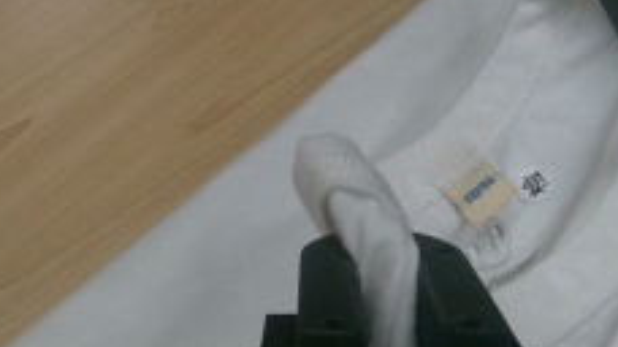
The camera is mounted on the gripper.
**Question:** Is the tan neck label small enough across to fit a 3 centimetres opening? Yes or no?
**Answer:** yes

